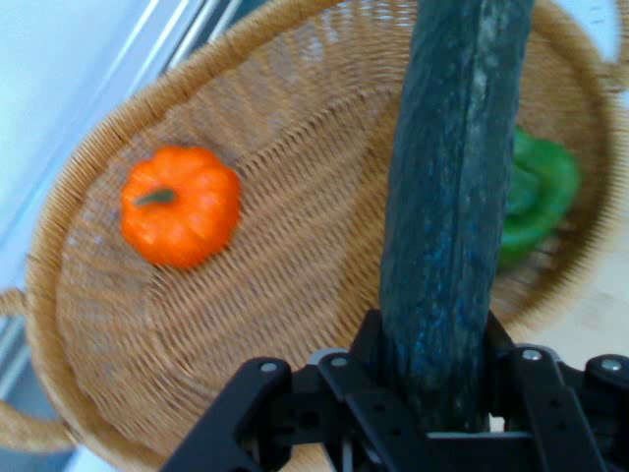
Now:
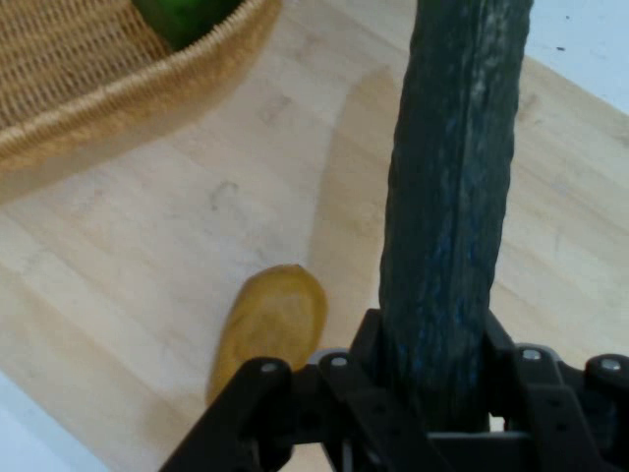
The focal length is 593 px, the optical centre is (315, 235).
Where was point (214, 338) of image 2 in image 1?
out of view
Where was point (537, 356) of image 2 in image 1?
on the gripper
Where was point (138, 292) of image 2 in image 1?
out of view
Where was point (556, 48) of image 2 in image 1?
out of view
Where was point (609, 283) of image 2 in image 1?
out of view
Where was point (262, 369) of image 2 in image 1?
on the gripper
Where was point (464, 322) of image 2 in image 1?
moved
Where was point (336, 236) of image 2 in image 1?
out of view
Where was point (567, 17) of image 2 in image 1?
out of view
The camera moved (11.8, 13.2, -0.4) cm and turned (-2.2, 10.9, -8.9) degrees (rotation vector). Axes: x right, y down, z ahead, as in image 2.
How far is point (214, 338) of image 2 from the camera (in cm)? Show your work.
Match in image 1: out of view, so can't triangulate
Estimated depth ≈ 34.0 cm
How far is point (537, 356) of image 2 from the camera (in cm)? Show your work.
Match in image 1: it moves with the camera, so can't triangulate
Estimated depth ≈ 13.6 cm
